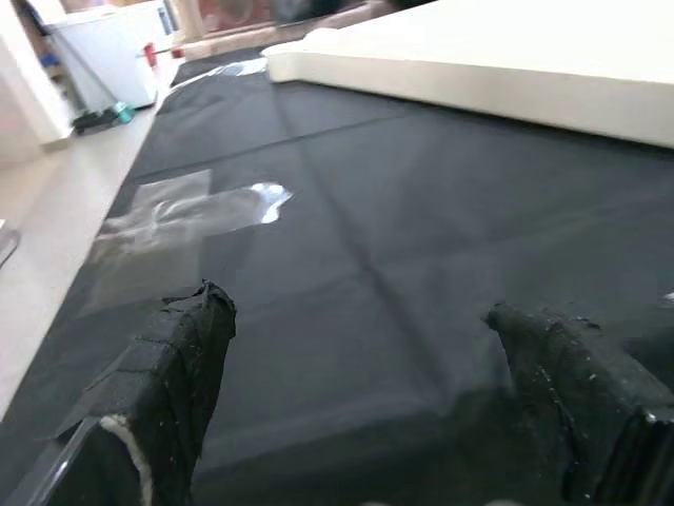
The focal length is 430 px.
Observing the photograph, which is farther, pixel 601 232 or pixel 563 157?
pixel 563 157

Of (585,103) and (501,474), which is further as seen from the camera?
(585,103)

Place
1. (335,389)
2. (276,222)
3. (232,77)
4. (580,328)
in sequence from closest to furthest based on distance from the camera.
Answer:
(580,328) < (335,389) < (276,222) < (232,77)

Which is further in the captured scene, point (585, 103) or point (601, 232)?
point (585, 103)

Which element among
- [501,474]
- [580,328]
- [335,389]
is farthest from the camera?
[335,389]

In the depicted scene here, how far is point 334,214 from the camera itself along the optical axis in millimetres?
233

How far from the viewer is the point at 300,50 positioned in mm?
493

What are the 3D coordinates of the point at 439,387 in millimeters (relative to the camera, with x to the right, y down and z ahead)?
(32, 42, 134)

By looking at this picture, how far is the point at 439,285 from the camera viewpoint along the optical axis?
0.563ft

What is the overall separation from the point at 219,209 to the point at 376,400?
170 mm

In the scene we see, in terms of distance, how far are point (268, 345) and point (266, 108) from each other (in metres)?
0.327

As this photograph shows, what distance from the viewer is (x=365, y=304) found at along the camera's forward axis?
169 millimetres

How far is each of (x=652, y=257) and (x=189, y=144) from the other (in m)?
0.343

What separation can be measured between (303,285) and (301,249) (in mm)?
29

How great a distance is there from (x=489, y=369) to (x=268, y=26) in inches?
44.58

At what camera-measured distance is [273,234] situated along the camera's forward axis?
22.6 centimetres

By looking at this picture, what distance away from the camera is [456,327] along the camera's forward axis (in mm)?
151

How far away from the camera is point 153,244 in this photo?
24.0 centimetres

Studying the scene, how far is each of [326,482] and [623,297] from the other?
11.9cm

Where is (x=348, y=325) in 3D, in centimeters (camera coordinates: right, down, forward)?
(0.4, 2.7, 16.1)

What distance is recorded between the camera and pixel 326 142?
12.83 inches

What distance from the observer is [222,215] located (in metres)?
0.254

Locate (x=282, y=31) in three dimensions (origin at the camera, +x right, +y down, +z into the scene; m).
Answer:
(-0.139, -0.551, 1.068)
